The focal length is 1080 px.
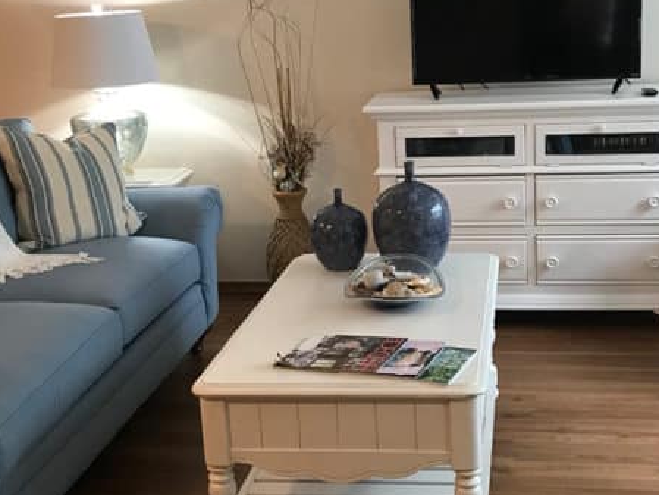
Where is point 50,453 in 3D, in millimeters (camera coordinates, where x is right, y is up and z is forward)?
(-652, -480, 2563)

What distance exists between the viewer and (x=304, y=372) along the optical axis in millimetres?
2378

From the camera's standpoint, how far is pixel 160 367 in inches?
130

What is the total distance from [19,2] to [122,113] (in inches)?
30.2

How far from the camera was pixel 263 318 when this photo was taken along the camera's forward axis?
2.76 metres

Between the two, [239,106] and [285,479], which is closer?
[285,479]

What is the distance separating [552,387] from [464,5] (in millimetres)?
1459

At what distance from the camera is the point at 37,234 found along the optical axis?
11.5 feet

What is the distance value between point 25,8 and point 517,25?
7.00ft

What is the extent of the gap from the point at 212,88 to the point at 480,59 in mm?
1201

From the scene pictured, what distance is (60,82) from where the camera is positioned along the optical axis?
4.18 meters

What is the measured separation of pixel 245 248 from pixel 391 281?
2.03m

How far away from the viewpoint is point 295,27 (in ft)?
14.6

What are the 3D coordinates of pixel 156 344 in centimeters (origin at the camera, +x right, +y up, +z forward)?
(-52, -29, 328)

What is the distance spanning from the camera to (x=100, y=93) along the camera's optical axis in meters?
4.42

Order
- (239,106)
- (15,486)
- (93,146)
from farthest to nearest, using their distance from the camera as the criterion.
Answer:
(239,106) → (93,146) → (15,486)

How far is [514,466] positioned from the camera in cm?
293

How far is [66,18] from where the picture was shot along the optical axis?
4148mm

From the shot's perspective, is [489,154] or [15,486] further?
[489,154]

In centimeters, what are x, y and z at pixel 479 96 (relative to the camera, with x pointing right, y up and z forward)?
(58, 58, 414)

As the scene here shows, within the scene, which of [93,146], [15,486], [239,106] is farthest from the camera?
[239,106]

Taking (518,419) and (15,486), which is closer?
(15,486)

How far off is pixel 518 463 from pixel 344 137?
1.96 m
